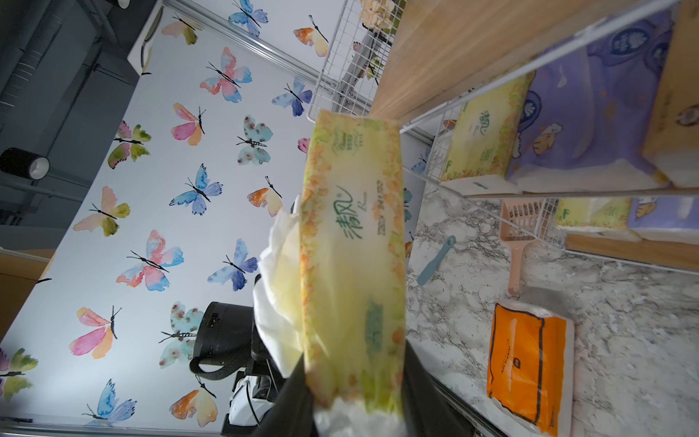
TCP correction for the light orange pack @ column 530, row 358 ... 266 mm right, then 252 mm down
jaw tip to the pale yellow-green plastic-wrapped pack @ column 353, row 248 distance ... 43 mm
end effector to the light orange pack @ column 530, row 358 axial ... 178 mm
